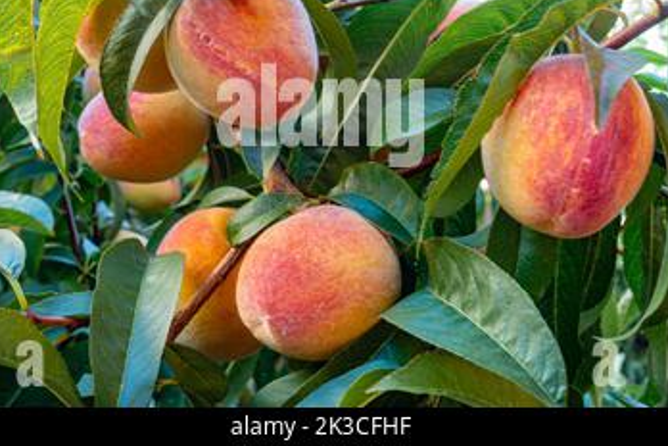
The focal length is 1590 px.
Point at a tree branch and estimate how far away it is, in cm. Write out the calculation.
Position in the image: (227, 262)
Endpoints: (169, 341), (286, 173)
Size in pixels = √((286 - 169)² + (341 - 173)²) = 205 px
True size ≈ 9.1 cm
Depth = focal length × true size / size in pixels = 1590 × 9.1 / 205 = 70.6 cm
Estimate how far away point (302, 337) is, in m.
0.65
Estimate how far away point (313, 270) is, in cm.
64.3
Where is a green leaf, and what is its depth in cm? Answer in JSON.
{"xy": [75, 10], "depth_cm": 63.7}
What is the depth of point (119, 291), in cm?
66.4
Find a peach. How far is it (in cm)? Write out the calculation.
Position in the image: (567, 150)
Endpoints: (526, 225), (630, 79)
Size in pixels = √((630 - 526)² + (225 - 79)²) = 179 px
True size ≈ 6.8 cm
Depth = focal length × true size / size in pixels = 1590 × 6.8 / 179 = 60.4 cm
